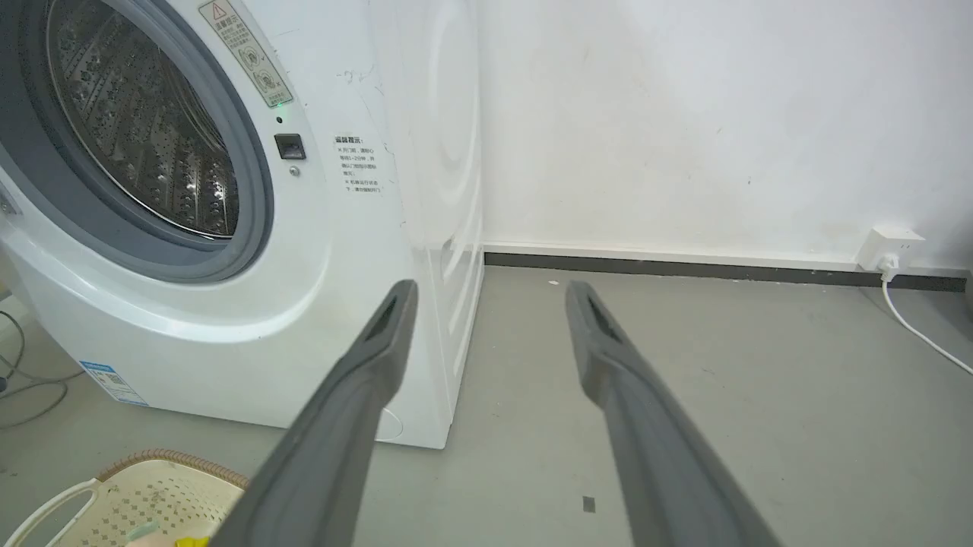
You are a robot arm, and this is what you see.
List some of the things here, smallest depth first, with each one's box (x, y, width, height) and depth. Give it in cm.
- beige plastic laundry basket: [5, 450, 243, 97], 47.4 cm
- white washing machine: [0, 0, 483, 447], 57.4 cm
- white power cable: [879, 255, 94, 120], 77.1 cm
- white power plug: [877, 254, 24, 29], 77.3 cm
- white wall socket: [856, 226, 69, 45], 77.4 cm

